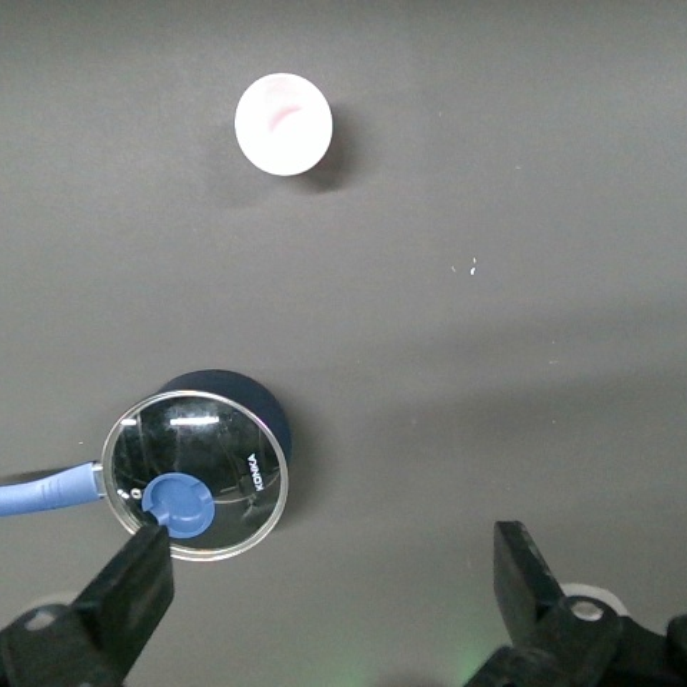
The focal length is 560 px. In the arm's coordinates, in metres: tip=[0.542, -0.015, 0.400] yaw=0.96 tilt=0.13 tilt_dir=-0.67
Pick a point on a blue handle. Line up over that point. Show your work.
Blue handle: pixel (70, 487)
Where the gripper would land: (362, 326)
Gap right in the image ~ -0.275 m
Gap up in the image ~ -0.136 m
Image right, in the arm's axes = (cos(yaw), sin(yaw)) = (cos(0.96), sin(0.96)) = (0.574, 0.819)
Image up, in the arm's axes = (-sin(yaw), cos(yaw)) = (-0.819, 0.574)
Move = gap right * image right + gap up * image up = -0.275 * (0.574, 0.819) + (-0.136) * (-0.819, 0.574) = (-0.046, -0.303) m
New position = tip + move = (0.542, -0.015) + (-0.046, -0.303) = (0.496, -0.318) m
Length of the move = sqrt((-0.046)**2 + (-0.303)**2) = 0.306 m
Already lined up (within 0.02 m)? 0.306 >= 0.02, so no
